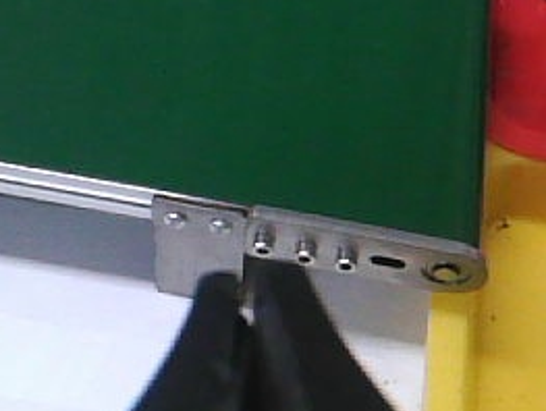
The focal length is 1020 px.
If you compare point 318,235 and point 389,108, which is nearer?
point 318,235

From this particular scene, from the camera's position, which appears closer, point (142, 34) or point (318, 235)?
point (318, 235)

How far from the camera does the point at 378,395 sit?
8.8cm

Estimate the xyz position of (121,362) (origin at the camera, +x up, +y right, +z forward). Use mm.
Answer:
(-57, -56, 390)

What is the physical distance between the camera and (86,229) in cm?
41.8

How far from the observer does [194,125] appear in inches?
14.22

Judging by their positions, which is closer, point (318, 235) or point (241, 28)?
point (318, 235)

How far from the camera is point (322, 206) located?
0.348 m

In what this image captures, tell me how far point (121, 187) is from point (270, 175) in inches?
2.02

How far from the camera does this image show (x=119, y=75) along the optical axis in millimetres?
369

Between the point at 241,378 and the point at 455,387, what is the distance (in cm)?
28.8

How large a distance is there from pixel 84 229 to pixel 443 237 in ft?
0.498

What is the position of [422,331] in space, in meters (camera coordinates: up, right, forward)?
(-0.047, 0.057, 0.404)

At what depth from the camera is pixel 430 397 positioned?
0.368m

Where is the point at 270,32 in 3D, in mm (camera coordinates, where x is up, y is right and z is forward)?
(66, -1, 385)

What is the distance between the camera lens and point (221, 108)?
36.6cm

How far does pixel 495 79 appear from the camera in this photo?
463mm

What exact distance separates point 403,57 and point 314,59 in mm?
34

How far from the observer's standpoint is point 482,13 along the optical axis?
0.396 metres

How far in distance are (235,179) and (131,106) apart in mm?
47

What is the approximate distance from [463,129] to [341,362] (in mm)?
285
